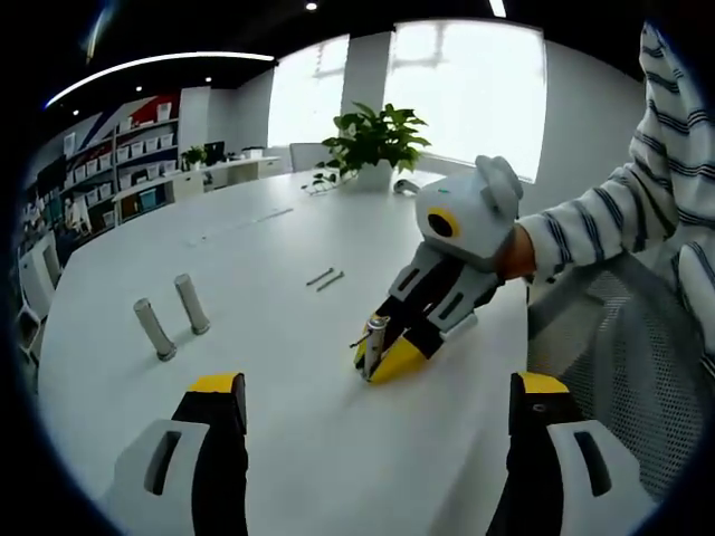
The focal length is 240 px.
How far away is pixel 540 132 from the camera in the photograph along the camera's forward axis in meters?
1.562

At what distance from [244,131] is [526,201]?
16.733 feet

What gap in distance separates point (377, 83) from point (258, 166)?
6.004 feet

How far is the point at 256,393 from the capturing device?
0.161 meters

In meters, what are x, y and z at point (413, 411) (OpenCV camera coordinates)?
(0.032, 0.111, 0.165)

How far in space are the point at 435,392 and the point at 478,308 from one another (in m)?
0.148

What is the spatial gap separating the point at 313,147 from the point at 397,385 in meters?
1.742

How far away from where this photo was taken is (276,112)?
3.159 m

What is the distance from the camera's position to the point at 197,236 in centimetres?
41.4

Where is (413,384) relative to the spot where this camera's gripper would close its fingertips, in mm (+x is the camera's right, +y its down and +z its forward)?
(32, 39, 73)

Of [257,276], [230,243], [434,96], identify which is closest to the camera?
[257,276]

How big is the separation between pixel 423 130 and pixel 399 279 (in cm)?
255.8

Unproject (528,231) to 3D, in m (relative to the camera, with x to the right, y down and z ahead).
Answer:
(0.153, -0.041, 0.195)

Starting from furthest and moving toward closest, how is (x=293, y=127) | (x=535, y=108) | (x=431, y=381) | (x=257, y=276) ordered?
(x=293, y=127) > (x=535, y=108) > (x=257, y=276) > (x=431, y=381)

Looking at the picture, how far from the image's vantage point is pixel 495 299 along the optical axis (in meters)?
0.310

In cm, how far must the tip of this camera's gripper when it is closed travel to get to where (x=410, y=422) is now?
7.6

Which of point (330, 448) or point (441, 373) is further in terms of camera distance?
point (441, 373)

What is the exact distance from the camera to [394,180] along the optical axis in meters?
1.154

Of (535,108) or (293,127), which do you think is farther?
(293,127)

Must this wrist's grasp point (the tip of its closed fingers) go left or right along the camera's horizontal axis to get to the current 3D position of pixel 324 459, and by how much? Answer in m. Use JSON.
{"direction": "left", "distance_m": 0.037}

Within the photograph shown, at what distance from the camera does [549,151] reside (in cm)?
157.6

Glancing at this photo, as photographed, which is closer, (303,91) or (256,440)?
(256,440)

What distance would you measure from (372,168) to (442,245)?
2.475 ft

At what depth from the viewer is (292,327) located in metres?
0.235

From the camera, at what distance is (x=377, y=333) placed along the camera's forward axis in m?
0.159

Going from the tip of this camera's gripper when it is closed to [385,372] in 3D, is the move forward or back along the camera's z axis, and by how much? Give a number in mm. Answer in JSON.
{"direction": "forward", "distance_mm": 63}

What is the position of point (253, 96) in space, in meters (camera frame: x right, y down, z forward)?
(-2.399, -3.518, 3.275)
